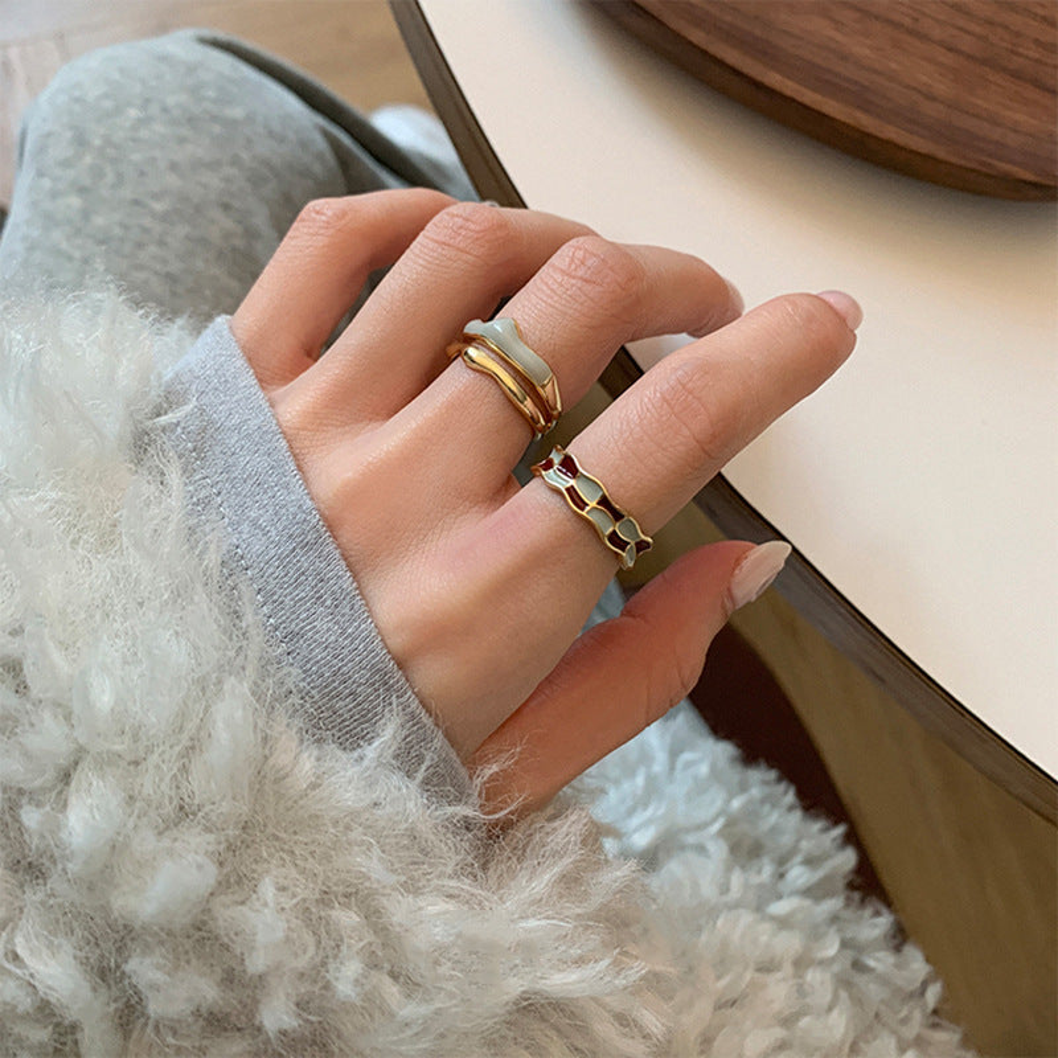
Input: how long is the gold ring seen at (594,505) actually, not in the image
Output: around 2.0 cm
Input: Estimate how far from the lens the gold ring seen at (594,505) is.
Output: around 20.3 cm
